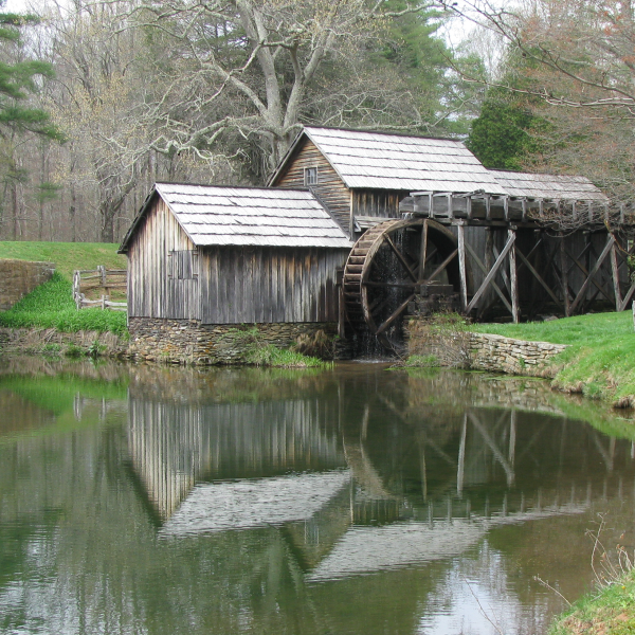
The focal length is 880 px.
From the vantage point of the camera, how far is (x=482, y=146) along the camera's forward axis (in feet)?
113

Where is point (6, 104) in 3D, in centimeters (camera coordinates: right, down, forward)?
(-1398, -960, 3941)

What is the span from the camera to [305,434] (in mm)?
12500

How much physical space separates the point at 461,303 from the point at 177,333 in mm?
7410

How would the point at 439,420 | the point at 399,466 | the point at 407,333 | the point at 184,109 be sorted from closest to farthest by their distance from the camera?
1. the point at 399,466
2. the point at 439,420
3. the point at 407,333
4. the point at 184,109

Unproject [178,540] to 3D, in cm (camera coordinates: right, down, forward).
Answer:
(-124, 198, 777)

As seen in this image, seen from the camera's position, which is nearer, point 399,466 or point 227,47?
point 399,466

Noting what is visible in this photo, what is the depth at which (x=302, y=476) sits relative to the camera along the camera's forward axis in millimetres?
10070

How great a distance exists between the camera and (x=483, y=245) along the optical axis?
25422mm

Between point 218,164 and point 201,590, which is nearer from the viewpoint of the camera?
point 201,590

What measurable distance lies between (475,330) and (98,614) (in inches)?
557

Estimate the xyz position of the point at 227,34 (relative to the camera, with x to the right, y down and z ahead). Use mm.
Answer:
(-3443, -10771, 33312)

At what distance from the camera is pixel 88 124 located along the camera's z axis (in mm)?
34062

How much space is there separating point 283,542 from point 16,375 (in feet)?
46.9

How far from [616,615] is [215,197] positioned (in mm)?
18305

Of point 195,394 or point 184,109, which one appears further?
point 184,109

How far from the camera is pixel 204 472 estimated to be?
1035 centimetres

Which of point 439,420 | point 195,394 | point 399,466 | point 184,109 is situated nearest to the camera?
point 399,466

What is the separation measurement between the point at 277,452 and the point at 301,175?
15.0 m

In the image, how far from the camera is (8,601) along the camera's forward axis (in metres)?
6.43

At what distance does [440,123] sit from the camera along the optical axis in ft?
132

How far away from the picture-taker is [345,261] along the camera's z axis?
23.0 metres

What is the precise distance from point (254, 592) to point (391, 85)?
29585 mm
